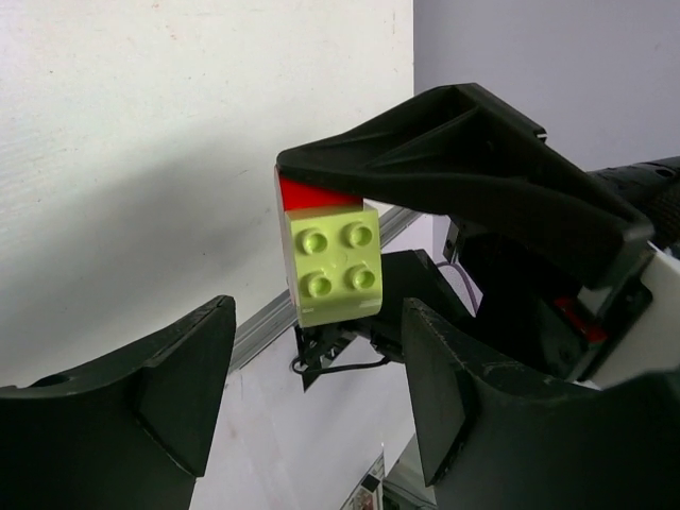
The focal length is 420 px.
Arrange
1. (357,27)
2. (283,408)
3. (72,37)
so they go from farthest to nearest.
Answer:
1. (283,408)
2. (357,27)
3. (72,37)

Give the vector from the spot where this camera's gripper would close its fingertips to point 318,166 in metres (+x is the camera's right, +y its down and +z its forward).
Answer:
(0.000, -0.051, 0.005)

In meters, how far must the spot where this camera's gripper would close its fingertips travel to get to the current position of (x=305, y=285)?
0.009

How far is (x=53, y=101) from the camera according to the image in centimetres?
26.1

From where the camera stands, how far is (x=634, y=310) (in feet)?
0.420

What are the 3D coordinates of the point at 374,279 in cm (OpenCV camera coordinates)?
(1.6, 0.8, 15.5)

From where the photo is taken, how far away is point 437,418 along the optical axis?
0.097m

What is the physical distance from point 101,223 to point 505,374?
30.7 centimetres

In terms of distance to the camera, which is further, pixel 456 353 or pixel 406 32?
pixel 406 32

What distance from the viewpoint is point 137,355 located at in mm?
91

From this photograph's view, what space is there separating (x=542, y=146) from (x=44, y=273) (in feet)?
1.004

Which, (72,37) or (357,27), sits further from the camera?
(357,27)

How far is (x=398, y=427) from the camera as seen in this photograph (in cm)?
95.9

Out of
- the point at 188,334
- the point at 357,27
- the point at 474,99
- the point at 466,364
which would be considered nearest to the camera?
the point at 466,364

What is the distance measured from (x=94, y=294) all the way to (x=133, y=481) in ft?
0.902

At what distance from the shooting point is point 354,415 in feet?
2.437

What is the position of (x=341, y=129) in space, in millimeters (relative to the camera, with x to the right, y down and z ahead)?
(12, -158, 507)

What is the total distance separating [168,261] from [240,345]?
14.3 centimetres

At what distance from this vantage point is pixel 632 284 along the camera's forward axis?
128 mm

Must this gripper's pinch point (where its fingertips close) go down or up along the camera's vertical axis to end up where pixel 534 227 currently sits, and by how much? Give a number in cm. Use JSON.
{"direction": "up", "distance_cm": 2.6}

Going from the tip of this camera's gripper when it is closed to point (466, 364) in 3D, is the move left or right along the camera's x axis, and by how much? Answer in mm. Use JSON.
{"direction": "right", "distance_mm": 33}

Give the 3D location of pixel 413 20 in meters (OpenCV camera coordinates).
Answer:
(0.124, -0.362, 0.629)

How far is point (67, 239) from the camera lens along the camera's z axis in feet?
0.945

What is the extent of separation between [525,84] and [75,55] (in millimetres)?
556

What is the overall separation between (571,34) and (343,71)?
0.305 m

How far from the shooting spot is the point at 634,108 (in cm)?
52.8

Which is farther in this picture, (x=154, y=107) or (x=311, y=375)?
(x=311, y=375)
